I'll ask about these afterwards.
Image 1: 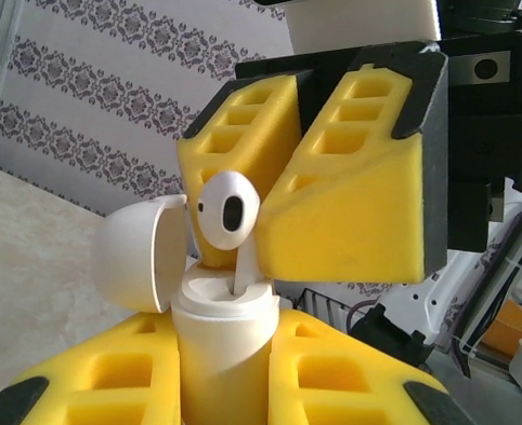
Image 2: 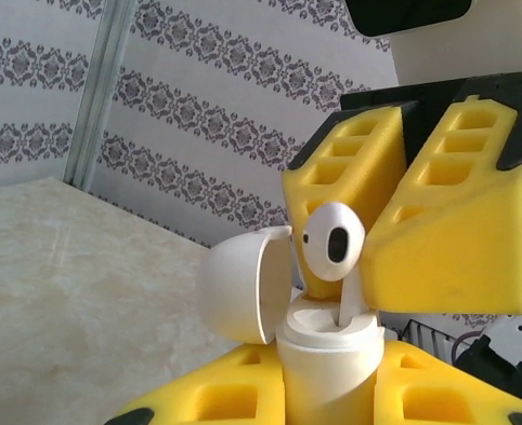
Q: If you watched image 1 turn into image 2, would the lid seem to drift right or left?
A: right
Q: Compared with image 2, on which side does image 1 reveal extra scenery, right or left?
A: right
